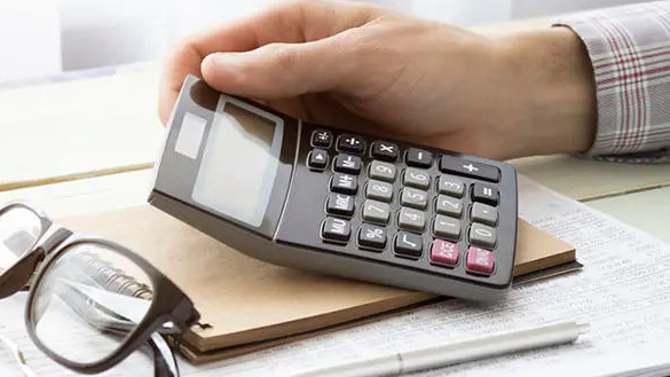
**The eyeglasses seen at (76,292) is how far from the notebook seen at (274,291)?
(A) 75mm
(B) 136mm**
(A)

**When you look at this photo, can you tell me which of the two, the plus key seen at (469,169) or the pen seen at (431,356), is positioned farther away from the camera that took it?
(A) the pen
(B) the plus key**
(B)

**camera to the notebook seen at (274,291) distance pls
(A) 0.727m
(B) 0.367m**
(A)

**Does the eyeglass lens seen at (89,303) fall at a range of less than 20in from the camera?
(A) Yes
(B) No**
(B)

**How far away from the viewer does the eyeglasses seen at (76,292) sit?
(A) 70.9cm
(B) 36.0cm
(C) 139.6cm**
(A)

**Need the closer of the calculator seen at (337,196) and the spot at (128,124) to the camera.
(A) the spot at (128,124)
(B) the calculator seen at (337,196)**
(B)

